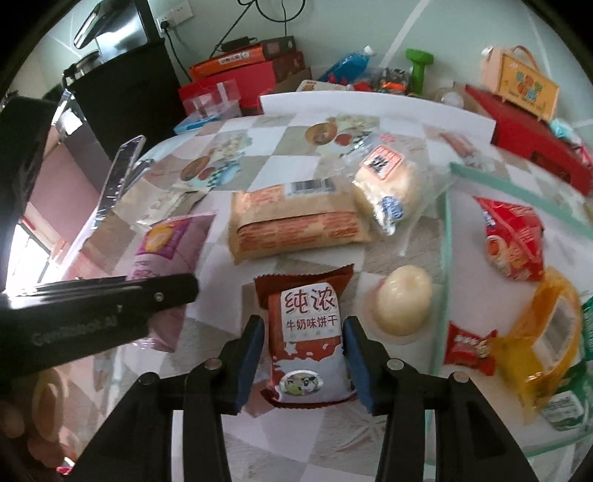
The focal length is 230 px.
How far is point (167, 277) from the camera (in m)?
0.109
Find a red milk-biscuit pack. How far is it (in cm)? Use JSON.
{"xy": [310, 375], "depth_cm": 9.2}
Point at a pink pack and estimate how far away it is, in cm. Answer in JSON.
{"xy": [171, 246], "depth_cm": 12.6}
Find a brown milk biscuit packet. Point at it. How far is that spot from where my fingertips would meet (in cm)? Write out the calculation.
Where the fingertips would meet: pixel (302, 324), depth ~ 12.9 cm
Brown milk biscuit packet: pixel (303, 215), depth ~ 15.0 cm
Ahead = object depth - fingertip depth = 15.0 - 12.9 = 2.1 cm
Right of the fingertips ~ 0.1 cm
Down from the fingertips ~ -6.7 cm
Total distance = sqrt(ahead**2 + right**2 + down**2) = sqrt(2.1**2 + 0.1**2 + (-6.7)**2) = 7.0 cm
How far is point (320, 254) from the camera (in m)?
0.167
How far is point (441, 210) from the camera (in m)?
0.173
